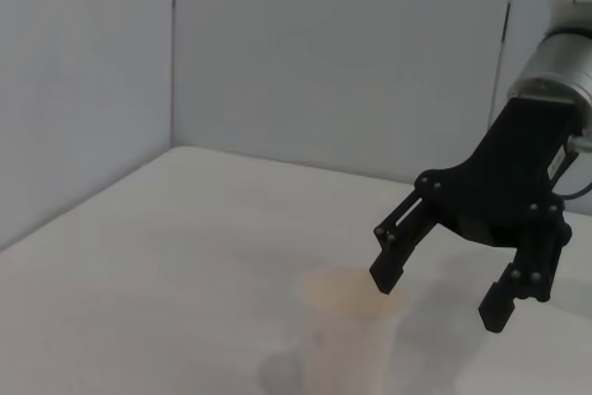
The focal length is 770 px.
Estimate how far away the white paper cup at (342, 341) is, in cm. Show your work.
Physical size ≈ 6.1 cm
Edge pixels: (301, 341), (394, 341)
Apparent size = 394 - 301 = 93 px
Distance from the camera = focal length · physical size / apparent size = 770 · 6.1 / 93 = 50.5 cm
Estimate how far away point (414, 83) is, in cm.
89.4
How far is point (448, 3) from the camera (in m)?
0.856
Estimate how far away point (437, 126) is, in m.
0.902
